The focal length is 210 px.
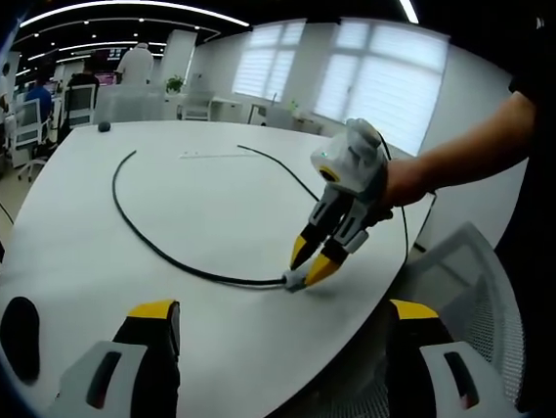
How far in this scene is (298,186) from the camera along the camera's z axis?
1.888ft

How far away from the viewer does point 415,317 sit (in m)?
0.072

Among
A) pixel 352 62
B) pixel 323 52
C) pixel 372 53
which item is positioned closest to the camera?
pixel 372 53

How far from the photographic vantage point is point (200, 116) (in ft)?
10.755

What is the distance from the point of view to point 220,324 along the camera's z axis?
0.619ft

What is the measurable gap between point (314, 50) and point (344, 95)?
1.097 metres

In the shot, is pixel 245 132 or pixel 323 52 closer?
pixel 245 132

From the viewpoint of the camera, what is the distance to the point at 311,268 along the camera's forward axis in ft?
0.817

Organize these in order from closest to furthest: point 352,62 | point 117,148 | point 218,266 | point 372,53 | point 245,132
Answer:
point 218,266 → point 117,148 → point 245,132 → point 372,53 → point 352,62

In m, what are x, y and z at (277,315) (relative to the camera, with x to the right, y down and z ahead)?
(-0.002, 0.124, 0.219)

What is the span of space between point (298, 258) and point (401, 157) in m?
2.445

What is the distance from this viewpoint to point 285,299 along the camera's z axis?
0.244m

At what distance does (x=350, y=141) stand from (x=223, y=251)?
0.221m

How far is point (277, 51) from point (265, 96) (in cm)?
101.8

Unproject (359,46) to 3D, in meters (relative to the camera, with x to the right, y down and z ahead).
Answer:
(1.144, -2.332, 2.111)

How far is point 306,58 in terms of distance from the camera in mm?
2806

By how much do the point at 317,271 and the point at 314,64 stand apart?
351.2 cm

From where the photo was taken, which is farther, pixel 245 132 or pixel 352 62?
pixel 352 62

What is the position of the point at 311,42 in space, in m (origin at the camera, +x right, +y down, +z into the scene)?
(0.551, -2.840, 2.656)

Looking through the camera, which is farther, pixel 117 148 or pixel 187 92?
pixel 187 92

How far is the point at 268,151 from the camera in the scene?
82.2 centimetres

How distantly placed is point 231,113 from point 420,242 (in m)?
3.712

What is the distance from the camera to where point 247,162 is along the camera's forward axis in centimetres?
63.9
